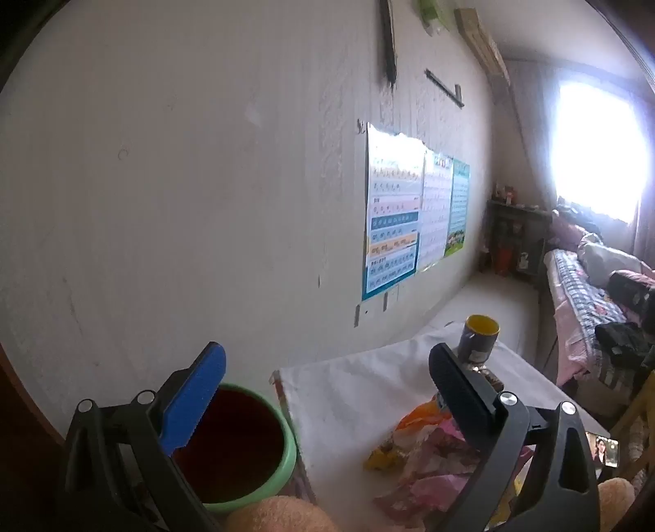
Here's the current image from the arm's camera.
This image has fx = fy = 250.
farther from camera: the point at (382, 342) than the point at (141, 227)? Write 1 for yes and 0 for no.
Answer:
1
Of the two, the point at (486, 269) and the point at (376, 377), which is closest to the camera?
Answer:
the point at (376, 377)
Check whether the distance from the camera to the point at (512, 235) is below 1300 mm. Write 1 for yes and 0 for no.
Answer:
0
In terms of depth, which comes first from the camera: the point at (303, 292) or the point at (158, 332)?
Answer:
the point at (158, 332)
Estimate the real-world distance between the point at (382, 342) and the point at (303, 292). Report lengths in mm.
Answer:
566 mm
